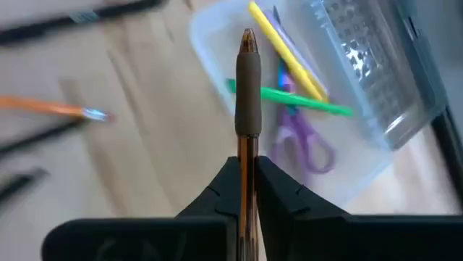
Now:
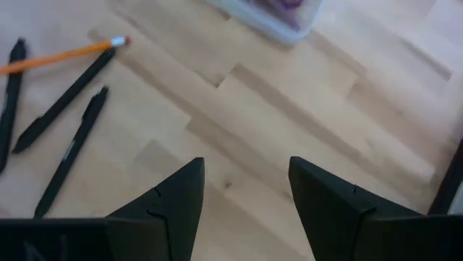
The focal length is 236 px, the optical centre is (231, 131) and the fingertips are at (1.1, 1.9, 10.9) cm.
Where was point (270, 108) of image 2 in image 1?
out of view
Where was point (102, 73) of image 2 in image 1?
[44, 142]
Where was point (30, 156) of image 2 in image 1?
out of view
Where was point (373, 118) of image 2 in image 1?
out of view
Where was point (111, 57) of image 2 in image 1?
[73, 126]
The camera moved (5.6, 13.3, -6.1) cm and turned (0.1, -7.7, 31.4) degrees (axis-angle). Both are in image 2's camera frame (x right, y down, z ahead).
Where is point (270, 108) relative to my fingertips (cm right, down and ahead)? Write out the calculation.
In image 1: out of view, so can't triangulate
Estimated depth ≈ 27.7 cm
Right of the camera = (x - centre x) · depth / focal length = (270 - 231) · 27.7 / 236 = 4.6 cm
Down from the camera = (y - centre y) · depth / focal length = (108 - 131) · 27.7 / 236 = -2.7 cm
From the fingertips = (right, down, depth) - fingertips = (4.6, -2.7, 27.7) - (1.1, 1.9, 10.9) = (3.5, -4.6, 16.8) cm
Would the fingertips close on that exact spot? no
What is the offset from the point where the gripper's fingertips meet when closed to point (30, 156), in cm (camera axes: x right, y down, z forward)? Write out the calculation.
In image 1: out of view, so can't triangulate
Estimated depth ≈ 23.6 cm
Right of the camera ≈ -20.4 cm
Down from the camera ≈ 2.6 cm
From the fingertips = (right, down, depth) - fingertips = (-20.4, 2.6, 23.6) - (1.1, 1.9, 10.9) = (-21.5, 0.7, 12.7) cm
Would the fingertips close on that exact spot? no
